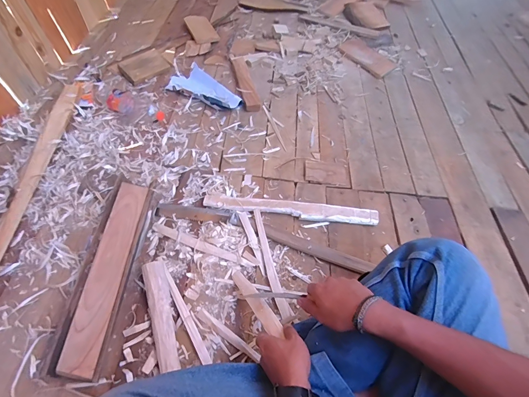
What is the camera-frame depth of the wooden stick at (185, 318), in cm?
59.9
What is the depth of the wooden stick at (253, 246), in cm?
70.2
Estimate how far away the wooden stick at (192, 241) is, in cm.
68.6
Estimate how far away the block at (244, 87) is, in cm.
105.7
